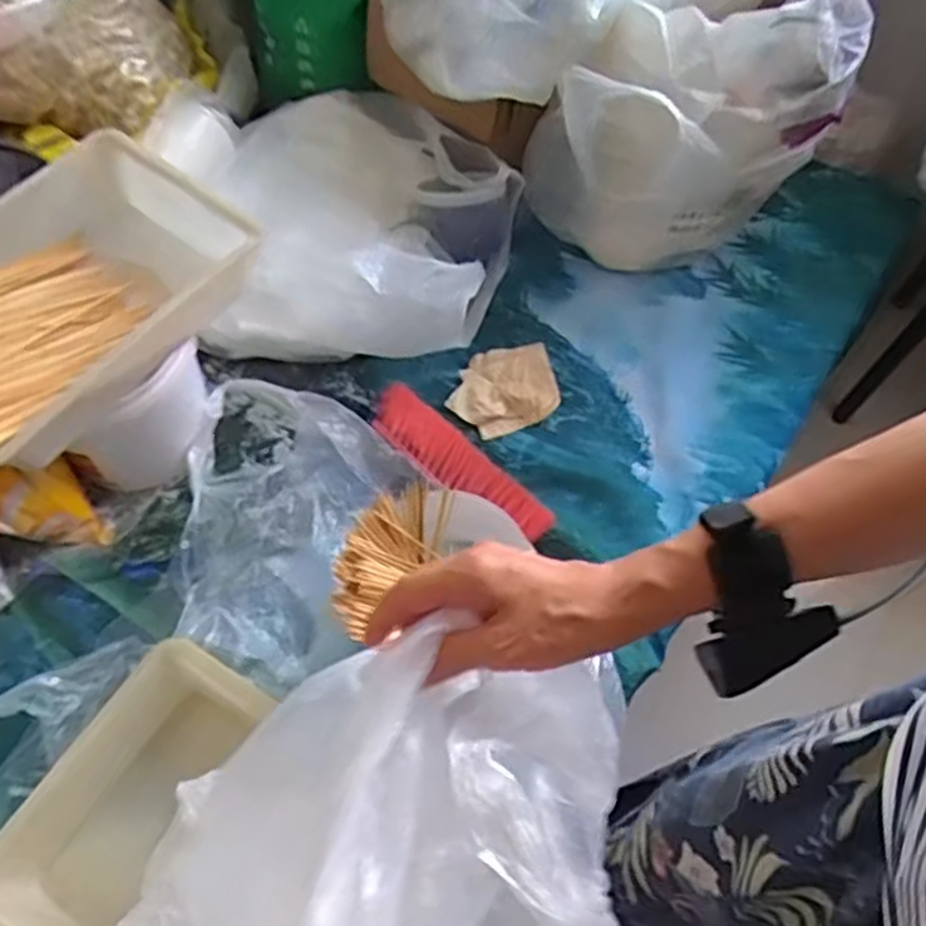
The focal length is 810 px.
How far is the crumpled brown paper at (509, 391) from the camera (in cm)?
102.9
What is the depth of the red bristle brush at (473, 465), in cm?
95.8
